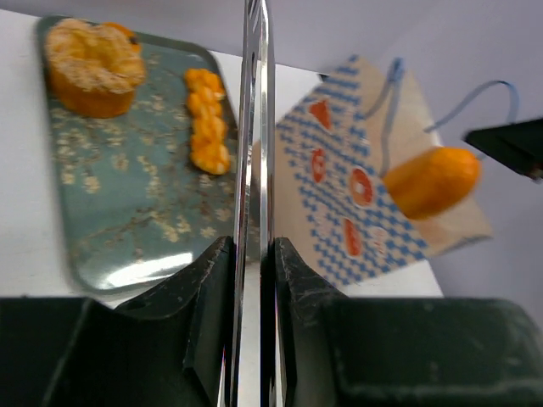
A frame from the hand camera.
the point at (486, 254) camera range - 76.5 cm.
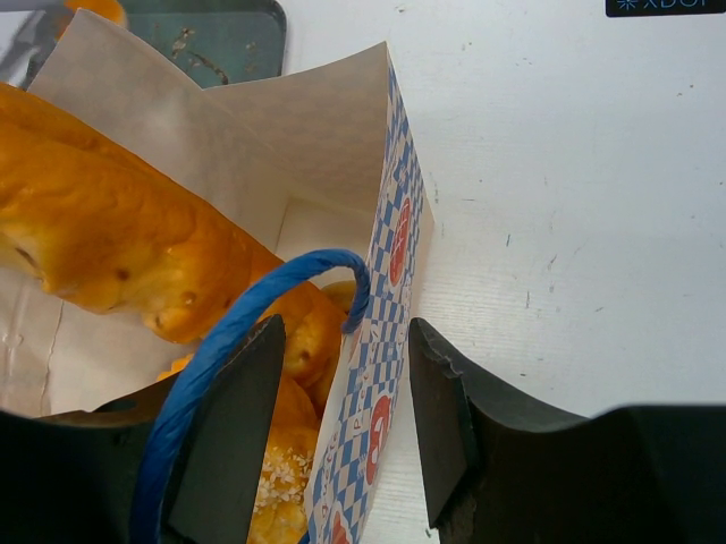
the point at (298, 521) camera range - 21.6 cm.
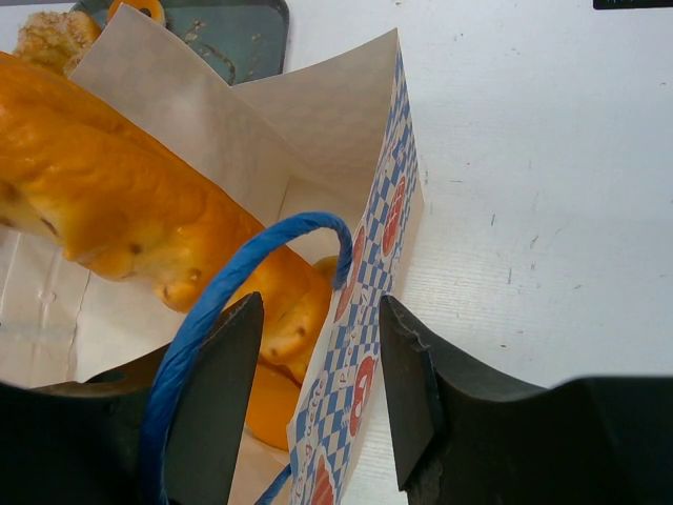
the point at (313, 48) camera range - 48.5 cm.
